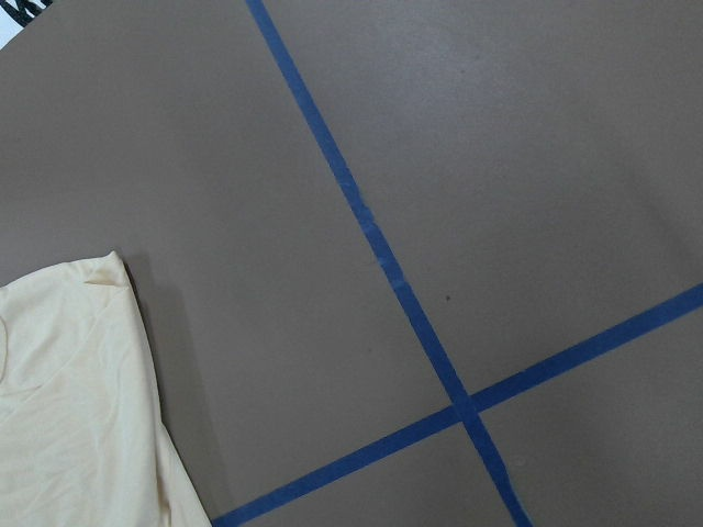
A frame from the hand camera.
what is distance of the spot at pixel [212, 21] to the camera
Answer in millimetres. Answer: 348 millimetres
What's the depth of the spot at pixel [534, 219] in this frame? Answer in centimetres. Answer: 27.5 centimetres
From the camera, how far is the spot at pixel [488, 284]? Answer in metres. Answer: 0.280 metres
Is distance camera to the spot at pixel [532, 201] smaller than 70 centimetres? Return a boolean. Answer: true
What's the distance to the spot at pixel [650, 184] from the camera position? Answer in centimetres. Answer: 25.9 centimetres
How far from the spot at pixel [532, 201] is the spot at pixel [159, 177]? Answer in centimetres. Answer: 24.5 centimetres
